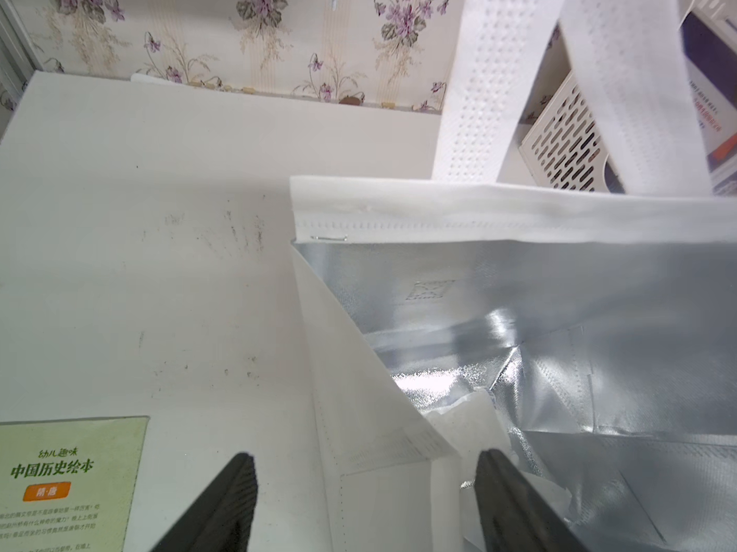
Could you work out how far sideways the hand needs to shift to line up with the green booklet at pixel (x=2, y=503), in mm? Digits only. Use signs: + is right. -277
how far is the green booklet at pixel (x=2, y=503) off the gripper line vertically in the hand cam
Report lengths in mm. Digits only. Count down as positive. 179
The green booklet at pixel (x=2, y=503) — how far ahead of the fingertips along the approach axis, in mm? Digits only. 98
